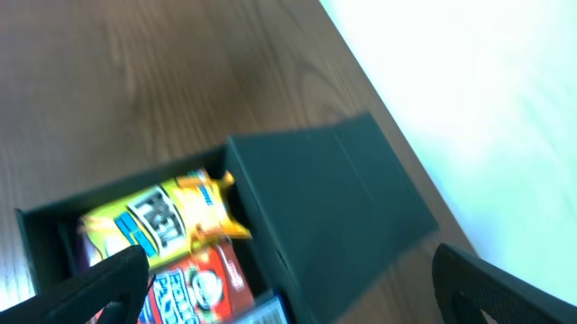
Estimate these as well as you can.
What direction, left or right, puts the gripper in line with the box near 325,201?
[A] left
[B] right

[B] right

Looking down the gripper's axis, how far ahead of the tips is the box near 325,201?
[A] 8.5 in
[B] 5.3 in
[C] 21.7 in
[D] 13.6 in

[A] 8.5 in

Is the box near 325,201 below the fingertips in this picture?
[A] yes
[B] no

[B] no

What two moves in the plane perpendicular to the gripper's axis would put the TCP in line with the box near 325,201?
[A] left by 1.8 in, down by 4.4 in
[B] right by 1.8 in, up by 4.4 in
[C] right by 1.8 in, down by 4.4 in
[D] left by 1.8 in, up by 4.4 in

[C] right by 1.8 in, down by 4.4 in

